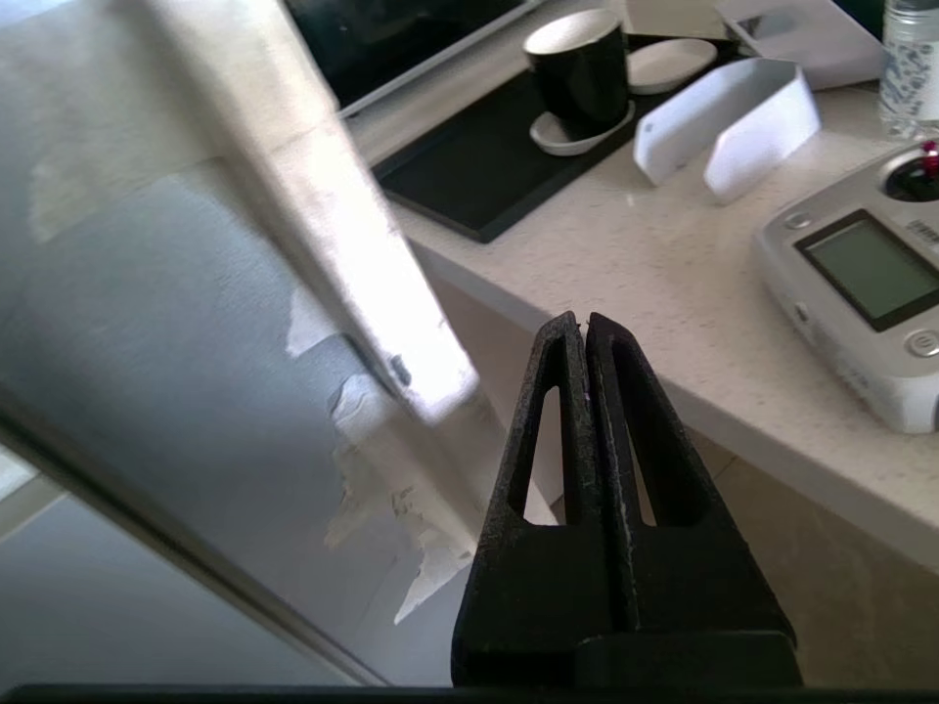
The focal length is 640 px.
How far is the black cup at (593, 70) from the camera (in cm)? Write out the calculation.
True size: about 8.2 cm
Opposite edges: (540, 91), (625, 59)
Apparent size = sqrt((625 - 540)^2 + (91 - 59)^2) = 91 px
Depth = focal length * true size / apparent size = 640 * 8.2 / 91 = 57.7 cm
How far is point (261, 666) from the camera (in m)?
0.855
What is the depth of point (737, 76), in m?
0.535
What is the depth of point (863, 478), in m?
0.304
